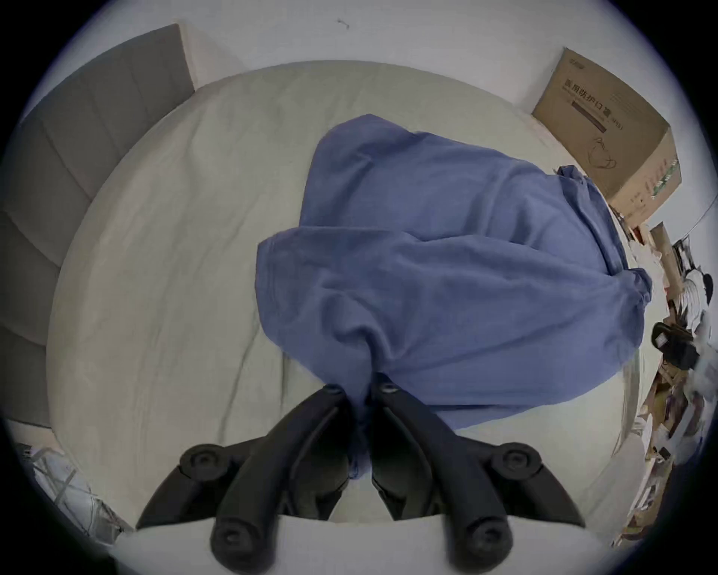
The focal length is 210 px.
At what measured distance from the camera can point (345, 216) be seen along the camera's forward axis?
0.173 metres

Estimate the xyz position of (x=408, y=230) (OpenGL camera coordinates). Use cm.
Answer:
(4.1, 4.8, -16.8)

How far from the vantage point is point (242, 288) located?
13.9cm

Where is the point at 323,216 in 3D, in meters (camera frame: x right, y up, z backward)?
(-0.030, 0.060, -0.169)

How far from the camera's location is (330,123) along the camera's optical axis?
0.748 feet

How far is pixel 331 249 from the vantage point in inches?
6.03

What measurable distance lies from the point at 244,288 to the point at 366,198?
12.8 cm

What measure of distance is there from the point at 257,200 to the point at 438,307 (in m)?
0.177

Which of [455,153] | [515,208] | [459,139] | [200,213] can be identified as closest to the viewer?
[200,213]

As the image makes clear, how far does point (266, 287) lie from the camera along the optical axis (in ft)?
0.465

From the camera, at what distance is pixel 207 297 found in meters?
0.134

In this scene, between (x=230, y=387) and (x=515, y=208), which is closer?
(x=230, y=387)

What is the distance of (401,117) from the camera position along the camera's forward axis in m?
0.251

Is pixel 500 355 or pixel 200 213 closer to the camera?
pixel 500 355

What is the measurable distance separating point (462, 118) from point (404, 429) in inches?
18.48

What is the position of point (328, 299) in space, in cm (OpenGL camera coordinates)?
(-2.0, -0.7, -13.5)

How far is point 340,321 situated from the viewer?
0.423ft

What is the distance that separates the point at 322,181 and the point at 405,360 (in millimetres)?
168

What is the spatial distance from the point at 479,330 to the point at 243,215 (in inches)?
8.45

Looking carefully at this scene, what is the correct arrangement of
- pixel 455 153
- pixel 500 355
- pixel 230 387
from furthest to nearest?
pixel 455 153, pixel 500 355, pixel 230 387

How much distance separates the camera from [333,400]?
0.272ft

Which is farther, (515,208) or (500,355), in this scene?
(515,208)

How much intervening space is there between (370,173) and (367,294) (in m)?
0.131
